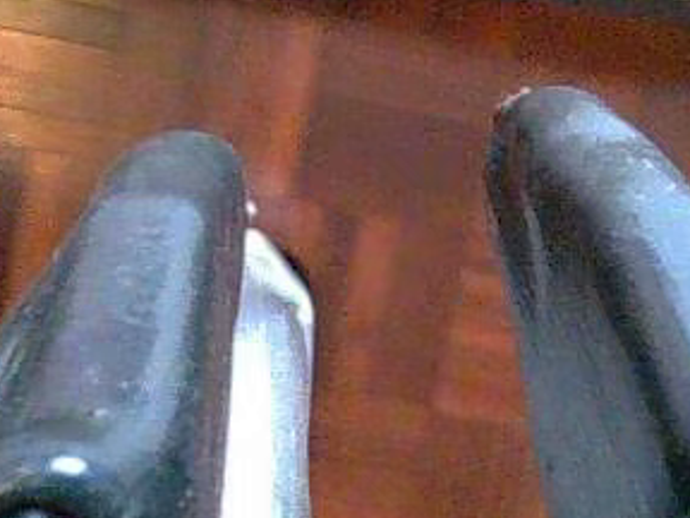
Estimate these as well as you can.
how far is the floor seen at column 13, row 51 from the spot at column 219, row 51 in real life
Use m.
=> 0.136
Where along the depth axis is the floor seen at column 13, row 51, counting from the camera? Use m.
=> 0.635
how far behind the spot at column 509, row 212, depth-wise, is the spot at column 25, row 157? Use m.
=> 0.556
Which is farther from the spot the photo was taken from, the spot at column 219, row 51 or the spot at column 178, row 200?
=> spot at column 219, row 51
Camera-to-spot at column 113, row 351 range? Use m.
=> 0.061
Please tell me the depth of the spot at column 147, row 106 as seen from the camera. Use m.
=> 0.651
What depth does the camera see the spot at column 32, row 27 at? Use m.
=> 0.634
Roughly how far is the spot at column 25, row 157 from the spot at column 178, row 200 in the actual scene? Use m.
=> 0.613
